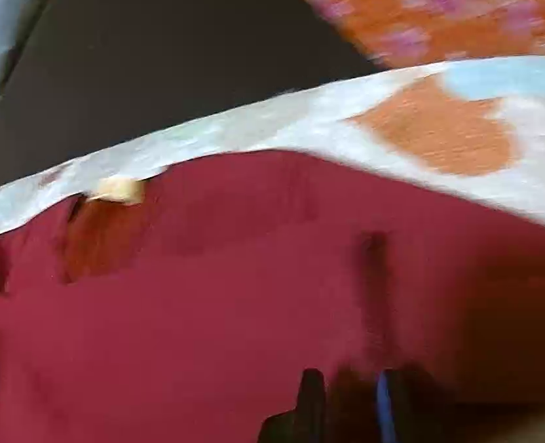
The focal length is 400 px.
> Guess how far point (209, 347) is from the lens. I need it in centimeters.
The camera is 18.3 cm from point (209, 347).
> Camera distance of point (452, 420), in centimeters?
Around 13.1 cm.
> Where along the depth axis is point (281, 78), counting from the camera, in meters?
I'd say 0.329 m.
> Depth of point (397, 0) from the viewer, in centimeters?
It's 26.4 cm away.
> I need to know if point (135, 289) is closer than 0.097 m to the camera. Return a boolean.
false
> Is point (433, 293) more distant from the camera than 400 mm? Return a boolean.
false
